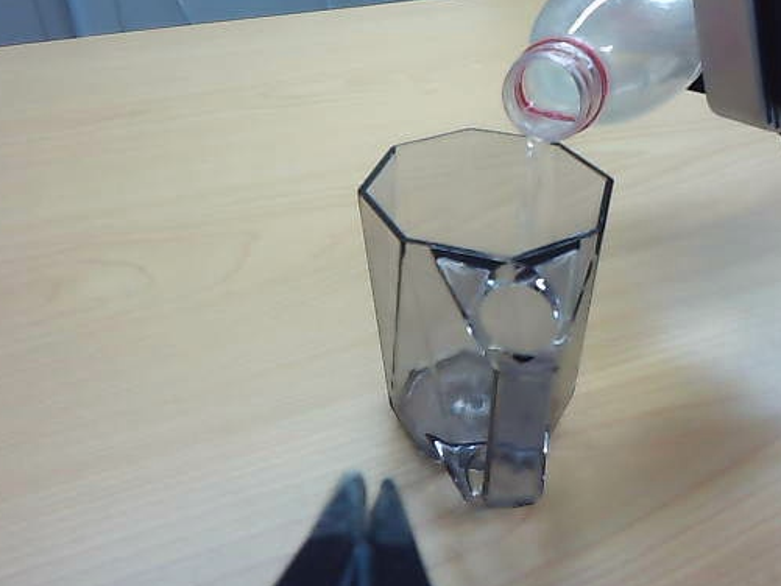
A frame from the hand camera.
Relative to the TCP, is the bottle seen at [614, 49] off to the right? Yep.
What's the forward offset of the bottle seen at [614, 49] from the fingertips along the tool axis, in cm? Around 17.5 cm.
